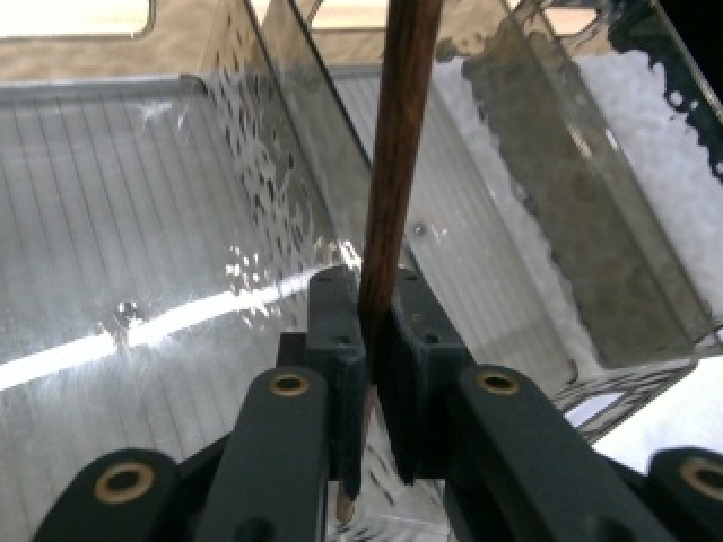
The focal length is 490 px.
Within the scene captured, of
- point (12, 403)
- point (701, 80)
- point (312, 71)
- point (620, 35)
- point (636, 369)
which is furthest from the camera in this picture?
point (620, 35)

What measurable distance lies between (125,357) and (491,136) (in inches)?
10.62

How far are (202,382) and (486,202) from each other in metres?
0.230

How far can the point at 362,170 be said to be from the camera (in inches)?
8.62

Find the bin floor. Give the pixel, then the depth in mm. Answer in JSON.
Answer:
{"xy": [68, 226], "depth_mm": 218}

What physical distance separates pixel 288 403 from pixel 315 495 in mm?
17

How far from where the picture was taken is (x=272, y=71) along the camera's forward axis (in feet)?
0.693

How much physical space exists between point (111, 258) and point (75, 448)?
85mm

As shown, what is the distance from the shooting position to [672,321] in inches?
10.97

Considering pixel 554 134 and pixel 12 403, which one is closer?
pixel 12 403

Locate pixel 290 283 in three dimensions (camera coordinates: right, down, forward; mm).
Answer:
(-36, 6, 241)

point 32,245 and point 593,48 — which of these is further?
point 593,48

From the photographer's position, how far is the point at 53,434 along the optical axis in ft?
0.620

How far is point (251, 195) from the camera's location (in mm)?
258

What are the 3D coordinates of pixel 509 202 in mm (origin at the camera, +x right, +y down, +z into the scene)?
(101, -47, 346)

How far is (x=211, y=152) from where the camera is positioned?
26.5 cm

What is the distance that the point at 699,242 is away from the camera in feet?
1.391

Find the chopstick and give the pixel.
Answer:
[396,145]

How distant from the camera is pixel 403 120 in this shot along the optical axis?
0.070 meters
